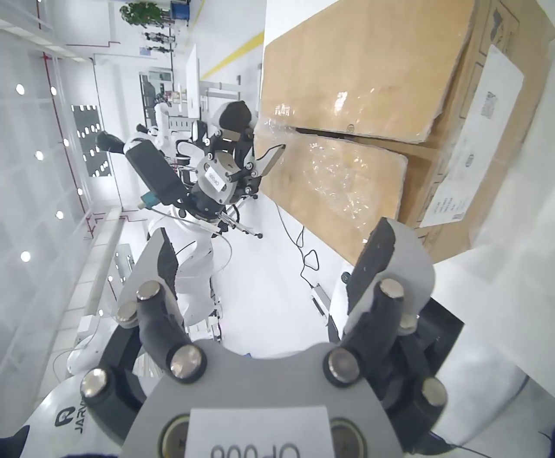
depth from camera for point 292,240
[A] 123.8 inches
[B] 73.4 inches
[B] 73.4 inches
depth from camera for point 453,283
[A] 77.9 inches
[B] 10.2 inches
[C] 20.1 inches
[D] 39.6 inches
[B] 10.2 inches
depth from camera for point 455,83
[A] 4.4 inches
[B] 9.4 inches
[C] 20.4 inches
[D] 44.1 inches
[A] 4.4 inches
